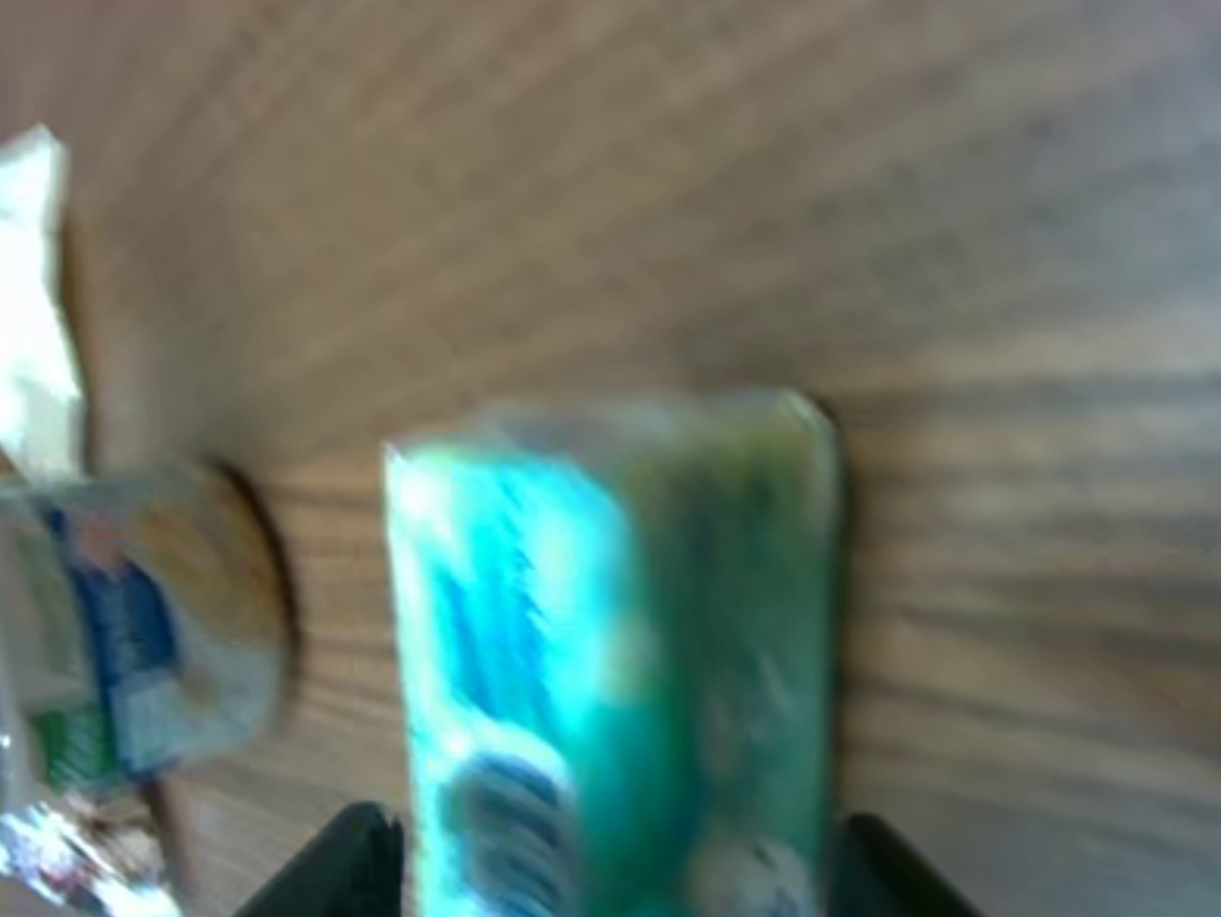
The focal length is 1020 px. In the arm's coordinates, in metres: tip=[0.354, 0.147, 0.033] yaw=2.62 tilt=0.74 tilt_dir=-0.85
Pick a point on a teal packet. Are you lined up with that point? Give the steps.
Teal packet: at (612, 530)
Going straight down, the gripper lands at: (639, 862)
Offset right in the image ≈ -0.001 m
Offset up in the image ≈ 0.033 m
Image right, in the arm's axes = (cos(yaw), sin(yaw)) = (cos(2.62), sin(2.62)) = (-0.867, 0.498)
Image up, in the arm's axes = (-sin(yaw), cos(yaw)) = (-0.498, -0.867)
Move = offset right × image right + offset up × image up = -0.001 × (-0.867, 0.498) + 0.033 × (-0.498, -0.867) = (-0.016, -0.029) m
Target = tip + move = (0.354, 0.147) + (-0.016, -0.029) = (0.338, 0.118) m
Length of the move = √((-0.016)² + (-0.029)²) = 0.033 m
Lined up (within 0.02 m)? 0.033 ≥ 0.02, so no
